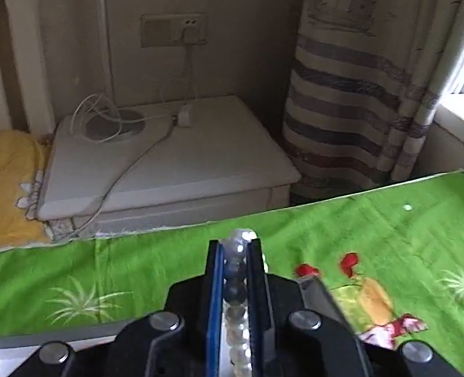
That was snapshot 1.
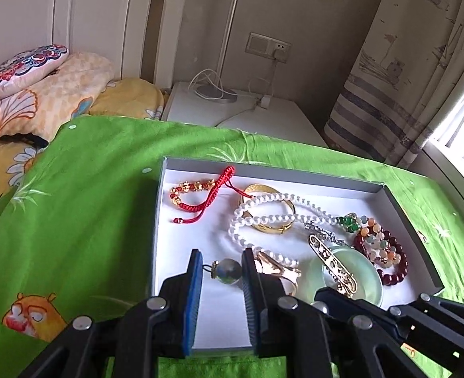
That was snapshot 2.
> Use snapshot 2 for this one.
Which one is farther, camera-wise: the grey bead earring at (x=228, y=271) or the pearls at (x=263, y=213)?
pearls
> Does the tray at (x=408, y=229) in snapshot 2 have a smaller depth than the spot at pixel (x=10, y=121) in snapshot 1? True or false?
True.
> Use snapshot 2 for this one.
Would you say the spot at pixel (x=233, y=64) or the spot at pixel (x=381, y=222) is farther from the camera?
spot at pixel (x=233, y=64)
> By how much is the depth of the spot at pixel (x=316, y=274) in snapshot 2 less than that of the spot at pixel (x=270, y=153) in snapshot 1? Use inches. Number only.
23.6
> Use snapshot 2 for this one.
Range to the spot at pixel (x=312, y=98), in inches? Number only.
39.3
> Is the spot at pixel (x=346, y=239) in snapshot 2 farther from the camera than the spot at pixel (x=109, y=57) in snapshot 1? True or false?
False.
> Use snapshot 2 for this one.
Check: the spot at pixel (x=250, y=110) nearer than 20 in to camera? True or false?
False.
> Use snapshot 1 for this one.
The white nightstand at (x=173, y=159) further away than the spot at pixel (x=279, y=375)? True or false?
True.
